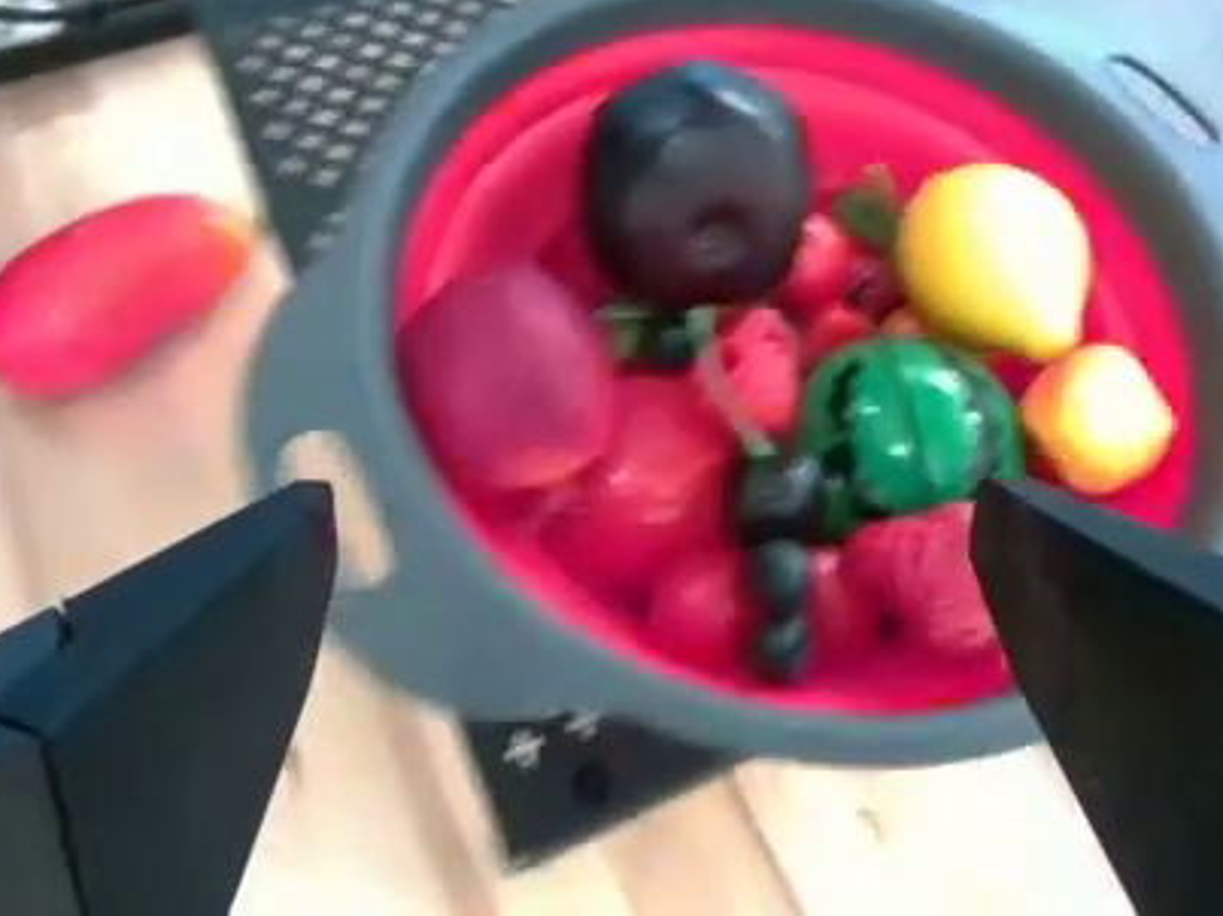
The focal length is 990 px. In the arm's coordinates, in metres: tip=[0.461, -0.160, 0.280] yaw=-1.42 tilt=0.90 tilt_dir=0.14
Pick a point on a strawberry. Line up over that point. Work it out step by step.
Strawberry: at (902, 562)
Going straight down, the gripper lands at: (637, 684)
Gap right in the image ≈ 0.055 m
Gap up in the image ≈ 0.028 m
Image right, in the arm's axes = (cos(yaw), sin(yaw)) = (cos(-1.42), sin(-1.42)) = (0.150, -0.989)
Image up, in the arm's axes = (-sin(yaw), cos(yaw)) = (0.989, 0.150)
Move = gap right · image right + gap up · image up = 0.055 · (0.150, -0.989) + 0.028 · (0.989, 0.150) = (0.036, -0.050) m
Goal = tip + move = (0.461, -0.160) + (0.036, -0.050) = (0.497, -0.210) m
Distance to move = √(0.036² + (-0.050)²) = 0.062 m
Already lined up (within 0.02 m)? 0.062 ≥ 0.02, so no
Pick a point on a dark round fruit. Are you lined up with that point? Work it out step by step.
Dark round fruit: at (699, 174)
Going straight down, the gripper lands at: (637, 684)
Gap right in the image ≈ 0.015 m
Gap up in the image ≈ 0.105 m
Image right, in the arm's axes = (cos(yaw), sin(yaw)) = (cos(-1.42), sin(-1.42)) = (0.150, -0.989)
Image up, in the arm's axes = (-sin(yaw), cos(yaw)) = (0.989, 0.150)
Move = gap right · image right + gap up · image up = 0.015 · (0.150, -0.989) + 0.105 · (0.989, 0.150) = (0.106, 0.001) m
Goal = tip + move = (0.461, -0.160) + (0.106, 0.001) = (0.567, -0.159) m
Distance to move = √(0.106² + 0.001²) = 0.106 m
Lined up (within 0.02 m)? 0.106 ≥ 0.02, so no
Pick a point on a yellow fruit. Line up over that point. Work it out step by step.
Yellow fruit: at (996, 265)
Going straight down, the gripper lands at: (637, 684)
Gap right in the image ≈ 0.089 m
Gap up in the image ≈ 0.101 m
Image right, in the arm's axes = (cos(yaw), sin(yaw)) = (cos(-1.42), sin(-1.42)) = (0.150, -0.989)
Image up, in the arm's axes = (-sin(yaw), cos(yaw)) = (0.989, 0.150)
Move = gap right · image right + gap up · image up = 0.089 · (0.150, -0.989) + 0.101 · (0.989, 0.150) = (0.113, -0.073) m
Goal = tip + move = (0.461, -0.160) + (0.113, -0.073) = (0.574, -0.233) m
Distance to move = √(0.113² + (-0.073)²) = 0.135 m
Already lined up (within 0.02 m)? 0.135 ≥ 0.02, so no
